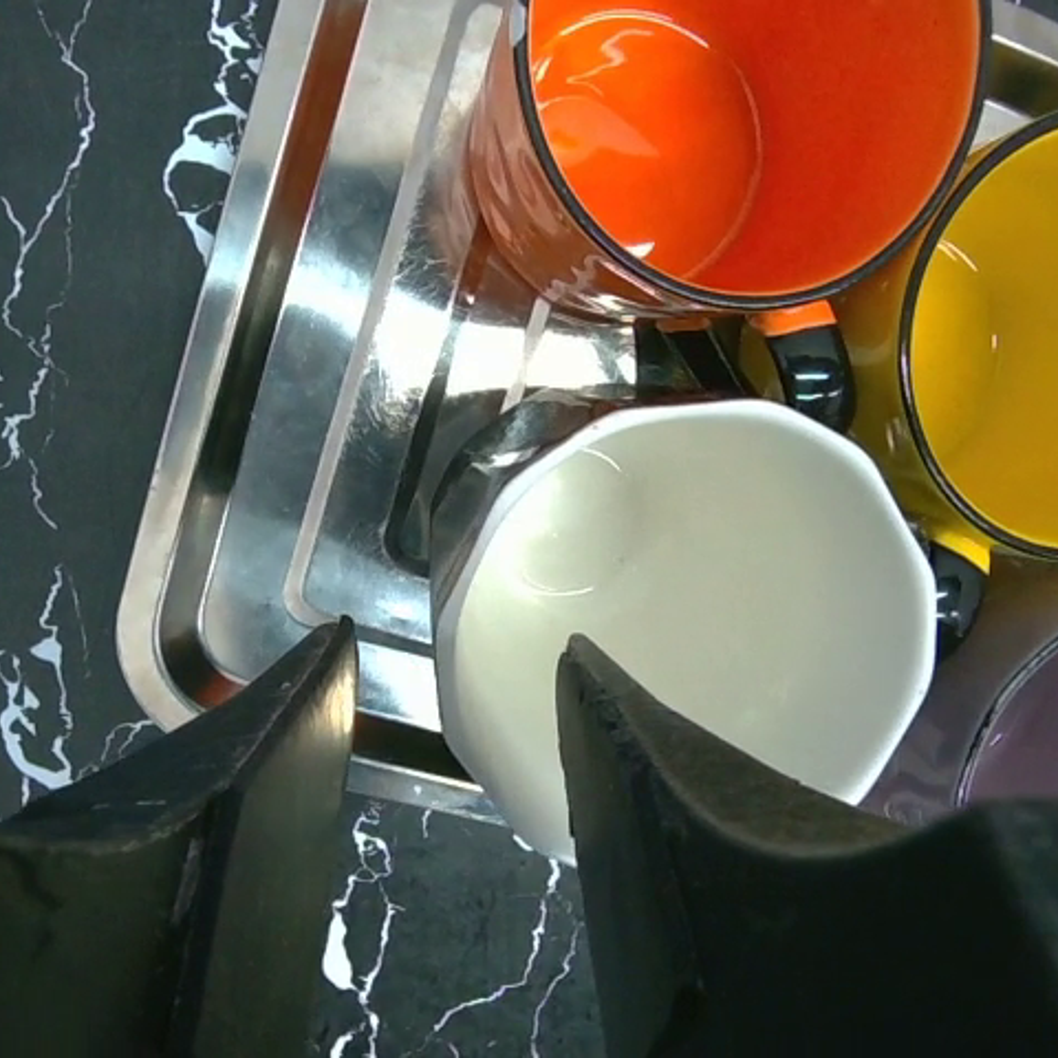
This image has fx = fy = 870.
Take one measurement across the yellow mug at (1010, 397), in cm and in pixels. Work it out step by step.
True span ≈ 7.9 cm
Edge pixels: (1010, 137), (1010, 549)
Span in pixels = 549 - 137 = 412 px
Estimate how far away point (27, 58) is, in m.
0.213
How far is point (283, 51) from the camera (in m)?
0.212
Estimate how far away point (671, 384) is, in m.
0.244
